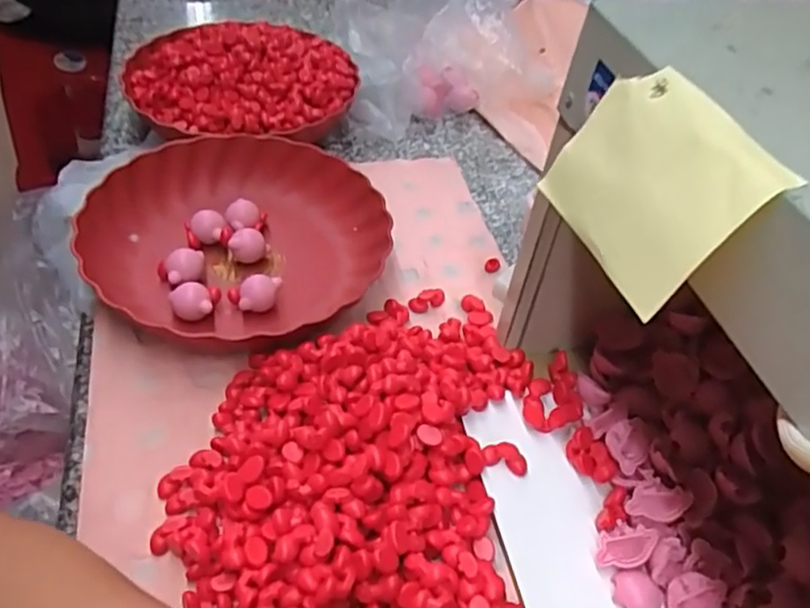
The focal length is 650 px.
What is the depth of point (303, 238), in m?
0.53
